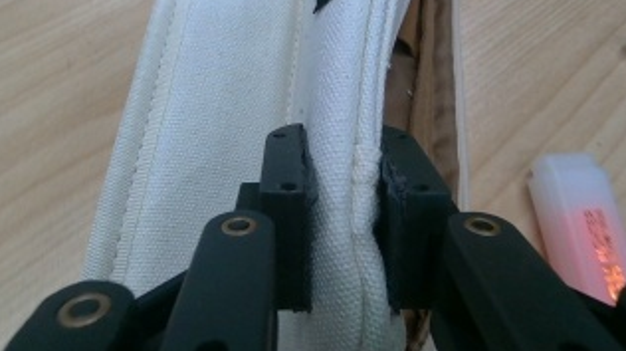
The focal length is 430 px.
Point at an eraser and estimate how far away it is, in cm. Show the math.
Position in the image: (587, 248)
Endpoints: (546, 240), (619, 216)
Size in the image = sqrt((619 - 546)**2 + (240 - 216)**2) = 77 px
Actual size ~ 2.4 cm
Distance from the camera = focal length * actual size / size in the image = 430 * 2.4 / 77 = 13.4 cm
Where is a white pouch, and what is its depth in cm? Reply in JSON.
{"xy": [321, 38], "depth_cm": 11.6}
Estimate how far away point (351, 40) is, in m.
0.110
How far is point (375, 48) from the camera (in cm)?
10.9
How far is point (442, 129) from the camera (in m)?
0.161
